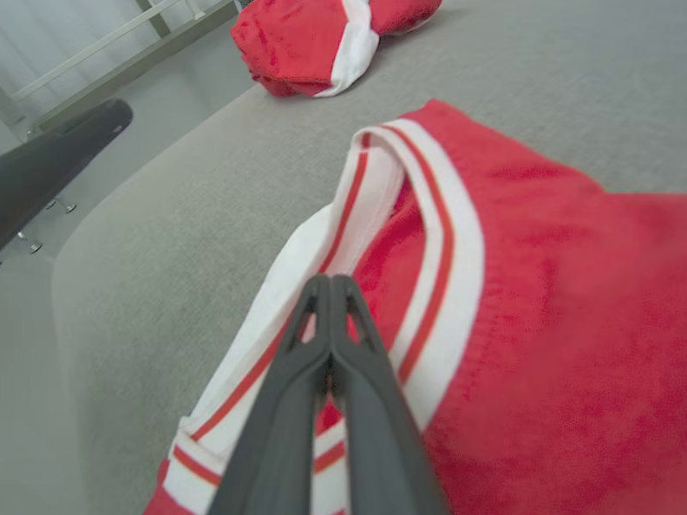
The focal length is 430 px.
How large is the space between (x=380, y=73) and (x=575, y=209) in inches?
10.14

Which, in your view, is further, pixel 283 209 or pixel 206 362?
pixel 283 209

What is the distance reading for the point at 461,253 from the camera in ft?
0.372

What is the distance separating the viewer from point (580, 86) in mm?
227

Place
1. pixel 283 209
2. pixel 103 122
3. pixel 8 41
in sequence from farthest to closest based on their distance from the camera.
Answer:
pixel 8 41, pixel 283 209, pixel 103 122

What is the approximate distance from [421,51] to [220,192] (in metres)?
0.195

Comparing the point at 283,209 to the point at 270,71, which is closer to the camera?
the point at 283,209

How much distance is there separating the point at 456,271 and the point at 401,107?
7.72 inches

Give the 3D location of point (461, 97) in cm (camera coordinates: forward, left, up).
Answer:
(25.9, -7.1, 9.7)

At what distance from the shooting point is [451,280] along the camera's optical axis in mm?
111

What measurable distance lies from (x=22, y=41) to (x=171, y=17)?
0.723m

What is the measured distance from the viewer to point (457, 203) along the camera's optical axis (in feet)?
0.415

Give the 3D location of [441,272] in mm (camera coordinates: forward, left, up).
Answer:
(112, -26, -4)

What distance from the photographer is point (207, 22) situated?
7.828ft

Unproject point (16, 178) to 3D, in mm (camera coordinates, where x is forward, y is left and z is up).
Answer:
(126, 100, 24)

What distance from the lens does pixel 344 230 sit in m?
0.149

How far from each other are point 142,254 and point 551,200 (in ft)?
0.801

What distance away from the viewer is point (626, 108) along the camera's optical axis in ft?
0.654

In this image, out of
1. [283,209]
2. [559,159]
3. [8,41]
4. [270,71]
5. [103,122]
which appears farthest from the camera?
[8,41]

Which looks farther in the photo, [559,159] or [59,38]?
[59,38]

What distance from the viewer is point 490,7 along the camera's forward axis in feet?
1.210

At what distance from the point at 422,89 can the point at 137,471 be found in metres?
0.272

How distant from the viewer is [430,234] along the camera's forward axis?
12.2cm
